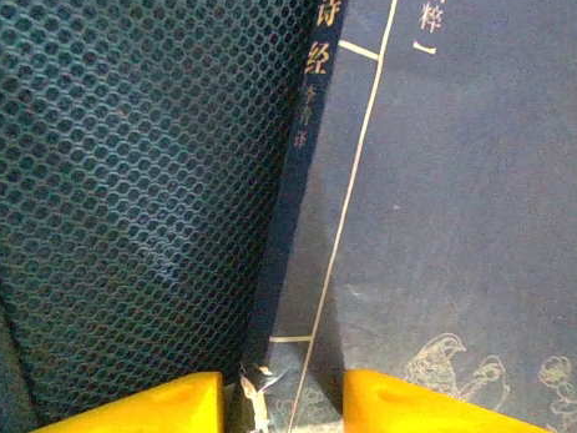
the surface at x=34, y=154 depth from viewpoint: 6.2 cm.
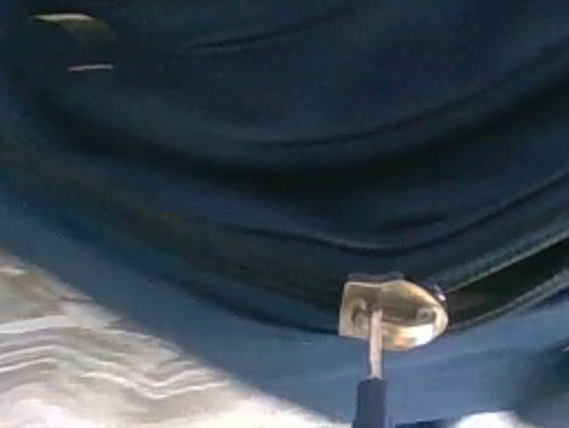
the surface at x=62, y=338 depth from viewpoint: 18.7 cm.
